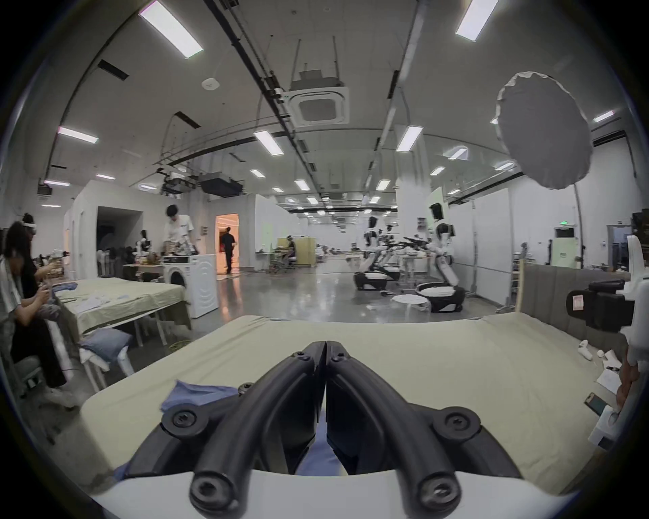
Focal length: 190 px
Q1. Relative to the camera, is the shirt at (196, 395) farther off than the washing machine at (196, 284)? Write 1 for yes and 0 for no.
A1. 0

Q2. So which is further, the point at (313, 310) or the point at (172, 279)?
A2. point at (313, 310)

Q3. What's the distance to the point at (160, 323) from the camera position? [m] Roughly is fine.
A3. 1.5

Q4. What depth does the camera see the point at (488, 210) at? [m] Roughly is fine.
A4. 2.4

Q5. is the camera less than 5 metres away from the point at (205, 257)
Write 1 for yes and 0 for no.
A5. 1

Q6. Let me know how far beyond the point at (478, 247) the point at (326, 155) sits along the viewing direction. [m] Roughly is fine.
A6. 4.8

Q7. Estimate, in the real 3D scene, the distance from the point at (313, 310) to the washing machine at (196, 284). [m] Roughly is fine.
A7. 1.8

